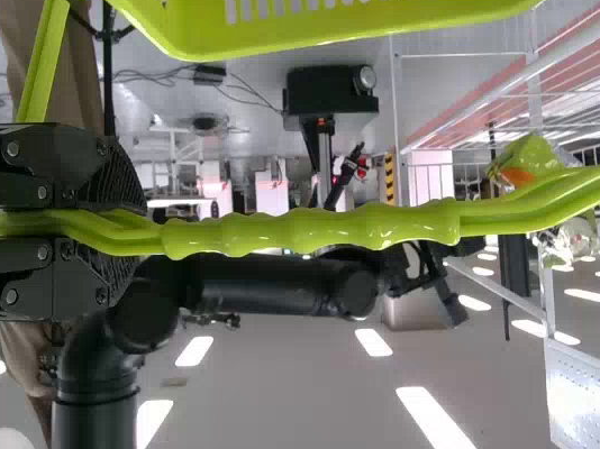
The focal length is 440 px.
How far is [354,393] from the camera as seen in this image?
12.847ft

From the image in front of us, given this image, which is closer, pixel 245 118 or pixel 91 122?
pixel 91 122

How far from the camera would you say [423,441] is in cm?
315.1

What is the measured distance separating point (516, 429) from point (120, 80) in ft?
12.010

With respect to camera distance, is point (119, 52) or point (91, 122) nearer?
point (91, 122)

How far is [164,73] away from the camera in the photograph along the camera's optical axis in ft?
9.010

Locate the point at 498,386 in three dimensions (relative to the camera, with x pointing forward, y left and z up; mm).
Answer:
(3825, -1714, -1406)

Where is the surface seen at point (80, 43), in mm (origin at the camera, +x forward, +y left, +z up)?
(1262, 640, 529)

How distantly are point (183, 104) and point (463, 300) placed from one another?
470.7 centimetres

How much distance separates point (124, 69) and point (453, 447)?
3.317 meters

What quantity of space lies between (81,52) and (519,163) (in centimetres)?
121.7

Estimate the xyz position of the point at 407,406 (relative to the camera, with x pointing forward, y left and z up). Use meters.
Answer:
(3.640, -0.882, -1.504)

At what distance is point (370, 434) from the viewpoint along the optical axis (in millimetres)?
3294

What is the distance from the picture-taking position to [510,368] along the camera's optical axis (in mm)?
4129

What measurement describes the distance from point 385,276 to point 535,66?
32.6 centimetres

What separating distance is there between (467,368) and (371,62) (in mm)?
3046

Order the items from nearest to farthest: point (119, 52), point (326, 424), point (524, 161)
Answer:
point (524, 161) → point (119, 52) → point (326, 424)

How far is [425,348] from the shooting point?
15.629 feet

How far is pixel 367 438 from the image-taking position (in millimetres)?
3249

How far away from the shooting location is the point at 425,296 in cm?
570.9

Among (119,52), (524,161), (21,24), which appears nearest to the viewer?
(524,161)

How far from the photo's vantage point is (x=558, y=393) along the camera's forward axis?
76.4 centimetres

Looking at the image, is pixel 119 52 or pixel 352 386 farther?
pixel 352 386
